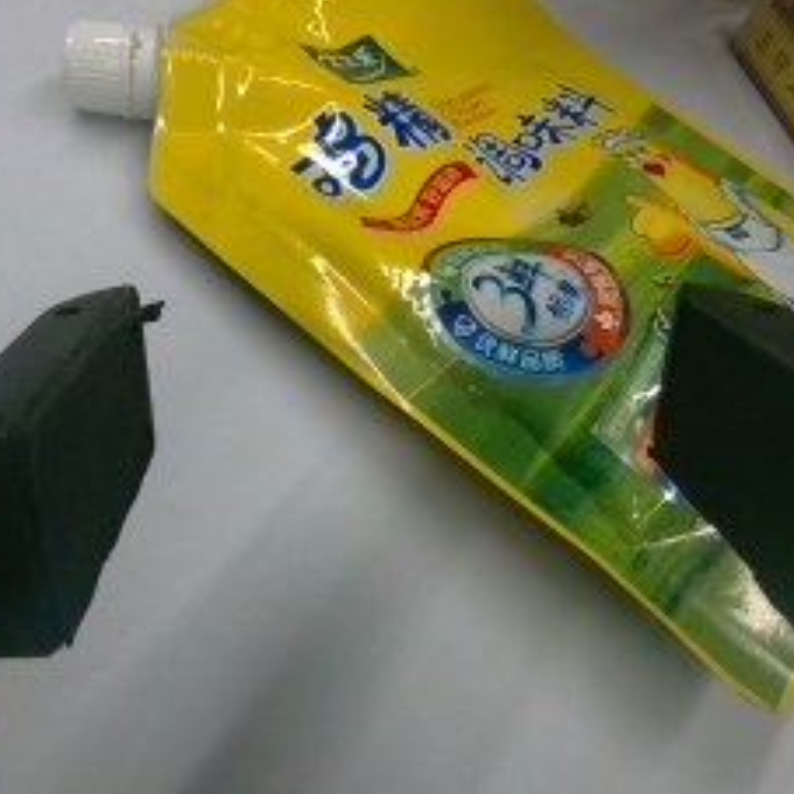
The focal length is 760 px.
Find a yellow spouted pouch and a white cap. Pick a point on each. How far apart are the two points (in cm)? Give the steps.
Yellow spouted pouch: at (463, 197), depth ≈ 17.2 cm
White cap: at (113, 50), depth ≈ 16.8 cm
Difference across the image ≈ 8.5 cm
Depth difference = 17.2 − 16.8 = 0.4 cm
Distance = √(difference across the image² + depth difference²) = √(8.5² + 0.4²) = 8.5 cm
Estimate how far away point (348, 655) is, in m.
0.13
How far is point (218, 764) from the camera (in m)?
0.12
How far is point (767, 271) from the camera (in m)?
0.17
